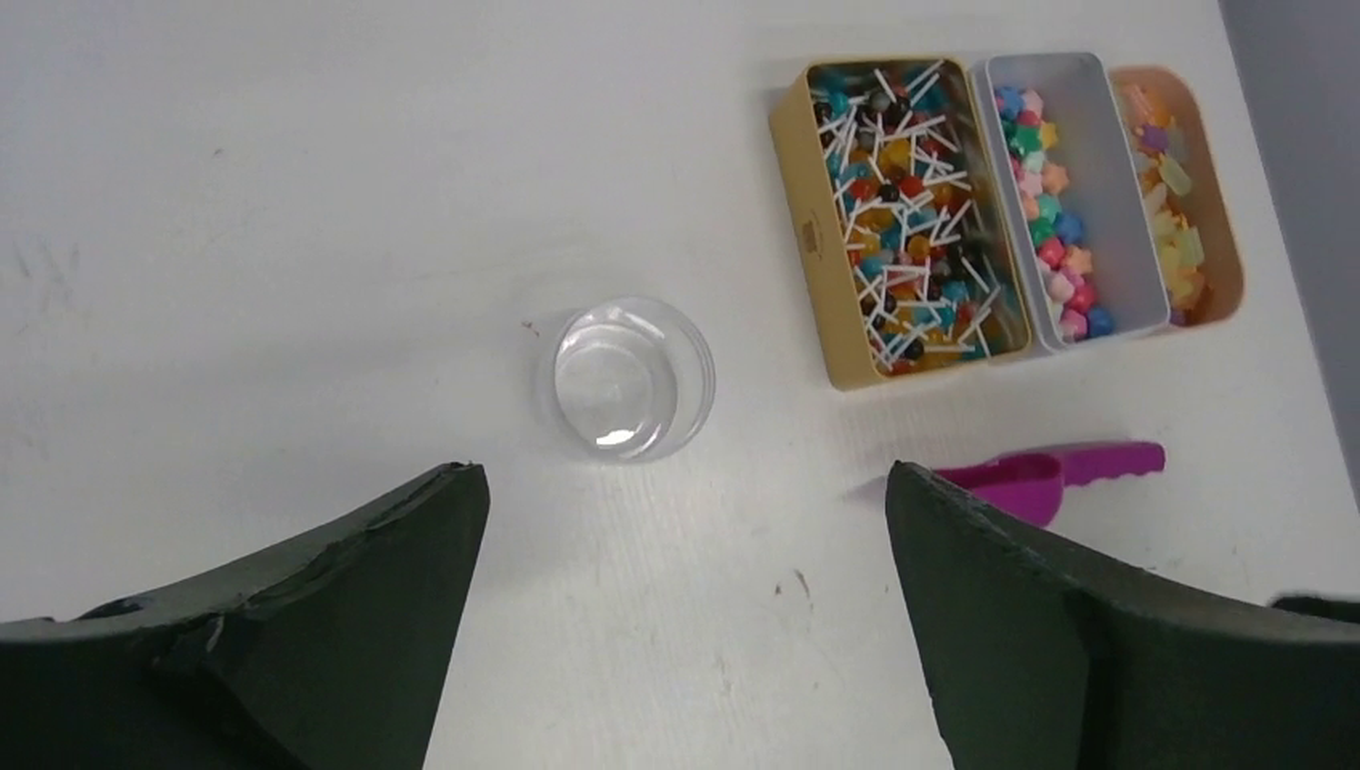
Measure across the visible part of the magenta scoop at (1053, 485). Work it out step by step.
Actual size: about 3.8 cm
Endpoints: (1046, 448), (1058, 508)
Apparent size = sqrt((1058 - 1046)^2 + (508 - 448)^2) = 61 px
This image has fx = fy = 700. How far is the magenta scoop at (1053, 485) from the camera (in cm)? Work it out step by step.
Depth = focal length * actual size / apparent size = 700 * 3.8 / 61 = 43.6 cm
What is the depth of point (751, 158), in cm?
43.5
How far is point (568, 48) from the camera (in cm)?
40.9
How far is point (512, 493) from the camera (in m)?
0.37
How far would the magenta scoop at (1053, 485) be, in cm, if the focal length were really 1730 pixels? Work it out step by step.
Depth = focal length * actual size / apparent size = 1730 * 3.8 / 61 = 107.8 cm
